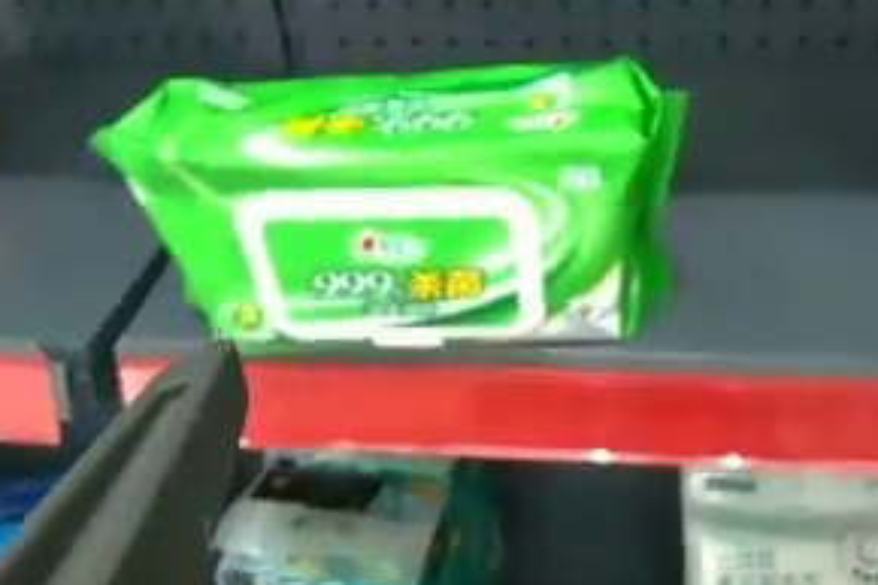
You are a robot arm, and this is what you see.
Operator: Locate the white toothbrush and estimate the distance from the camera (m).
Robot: not in this picture
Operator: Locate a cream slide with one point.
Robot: no cream slide visible
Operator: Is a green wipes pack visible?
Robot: yes
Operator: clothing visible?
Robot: no
